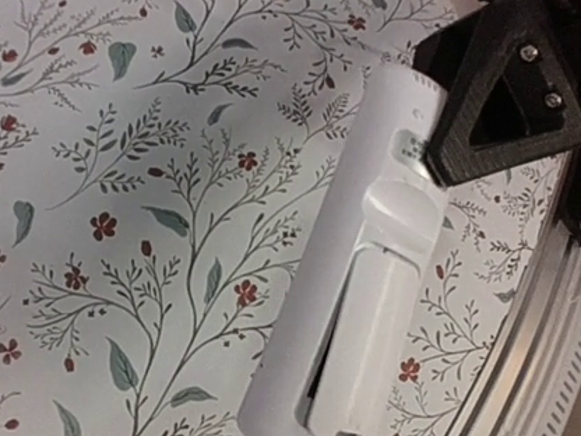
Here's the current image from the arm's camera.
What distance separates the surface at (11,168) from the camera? 25.5 cm.
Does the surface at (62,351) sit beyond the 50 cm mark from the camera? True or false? False.
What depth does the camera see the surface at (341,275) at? 14.4 cm.
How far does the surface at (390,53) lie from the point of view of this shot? 40.1 cm.
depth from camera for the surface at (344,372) 13.9 cm.
